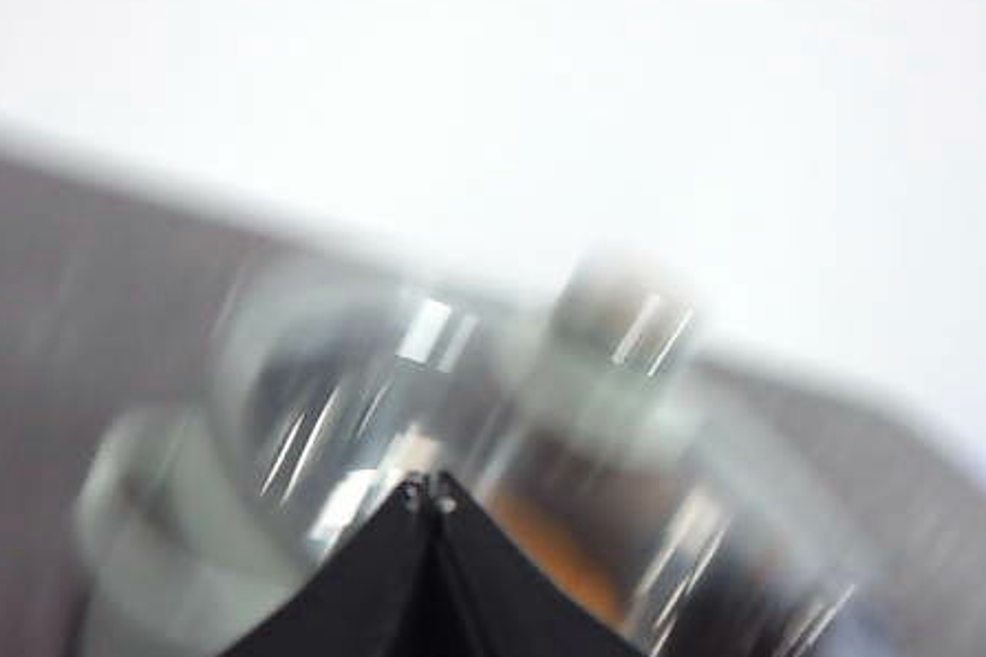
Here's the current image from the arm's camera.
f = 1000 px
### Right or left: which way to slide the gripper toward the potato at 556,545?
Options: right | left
right

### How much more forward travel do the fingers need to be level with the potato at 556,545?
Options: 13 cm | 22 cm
22 cm

